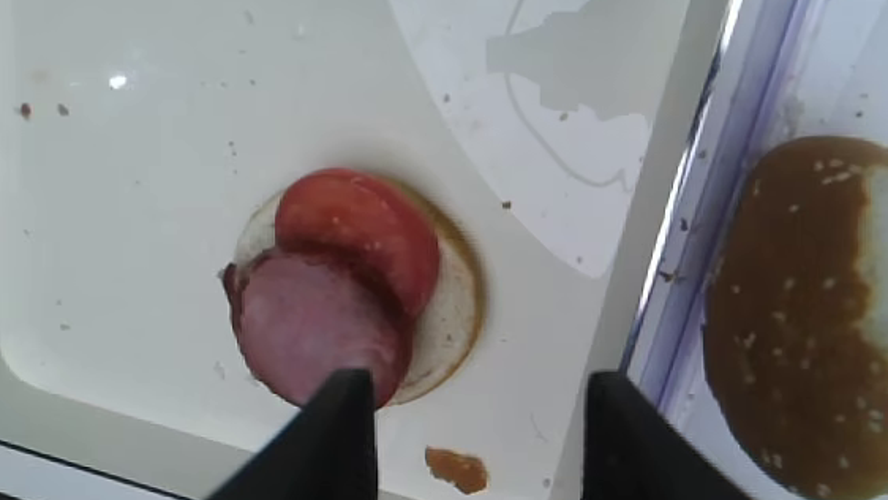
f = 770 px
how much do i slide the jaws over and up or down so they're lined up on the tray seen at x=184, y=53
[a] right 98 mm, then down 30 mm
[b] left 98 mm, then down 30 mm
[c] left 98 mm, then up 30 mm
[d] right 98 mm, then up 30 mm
[c] left 98 mm, then up 30 mm

